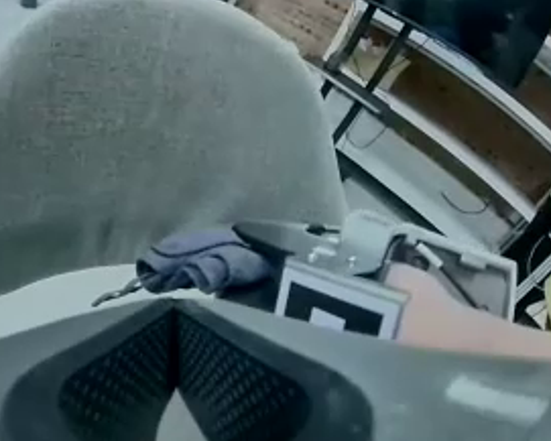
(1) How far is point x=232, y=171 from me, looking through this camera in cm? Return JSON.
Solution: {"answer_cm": 27.2}
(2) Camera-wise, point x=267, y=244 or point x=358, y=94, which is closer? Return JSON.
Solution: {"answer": "point x=267, y=244"}
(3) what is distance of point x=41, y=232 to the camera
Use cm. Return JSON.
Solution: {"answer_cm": 19.7}
